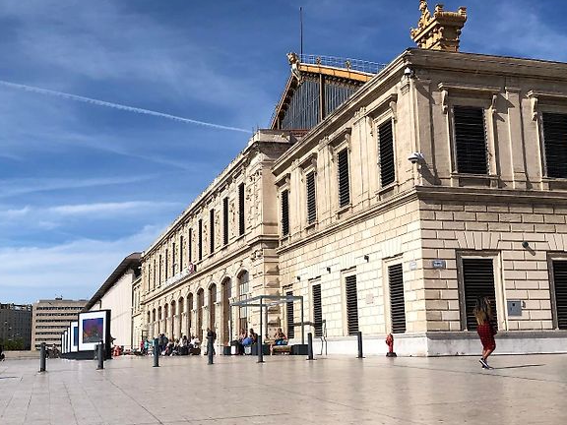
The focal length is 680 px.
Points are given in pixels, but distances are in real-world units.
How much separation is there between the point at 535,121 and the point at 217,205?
27.2 meters

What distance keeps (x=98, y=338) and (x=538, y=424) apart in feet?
110

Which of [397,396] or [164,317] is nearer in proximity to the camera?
[397,396]

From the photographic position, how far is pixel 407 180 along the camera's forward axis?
78.8 ft

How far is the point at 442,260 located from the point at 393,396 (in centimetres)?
1394

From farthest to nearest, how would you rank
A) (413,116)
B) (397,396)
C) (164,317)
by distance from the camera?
1. (164,317)
2. (413,116)
3. (397,396)

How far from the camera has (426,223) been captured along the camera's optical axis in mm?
23117

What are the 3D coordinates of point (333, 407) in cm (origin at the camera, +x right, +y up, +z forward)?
(63, -249, 864)

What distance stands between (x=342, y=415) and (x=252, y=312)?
3006cm

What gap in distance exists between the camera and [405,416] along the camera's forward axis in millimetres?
7549

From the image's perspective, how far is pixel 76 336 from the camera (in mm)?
40149

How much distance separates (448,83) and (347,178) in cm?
658

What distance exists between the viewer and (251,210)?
39513 millimetres

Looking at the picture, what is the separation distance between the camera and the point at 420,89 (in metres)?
24.1

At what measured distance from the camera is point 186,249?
58.1 m

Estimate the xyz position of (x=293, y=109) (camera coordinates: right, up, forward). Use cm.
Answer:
(105, 1048, 6946)

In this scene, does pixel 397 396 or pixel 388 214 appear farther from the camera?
pixel 388 214

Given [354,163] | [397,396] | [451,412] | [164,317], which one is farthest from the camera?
[164,317]

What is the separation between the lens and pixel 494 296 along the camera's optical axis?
23419mm

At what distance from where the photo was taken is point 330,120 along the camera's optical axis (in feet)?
101

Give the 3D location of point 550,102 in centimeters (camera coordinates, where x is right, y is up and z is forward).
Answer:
(993, 408, 2548)

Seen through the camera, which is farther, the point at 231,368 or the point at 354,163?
the point at 354,163

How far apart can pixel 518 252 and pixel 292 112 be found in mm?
47689
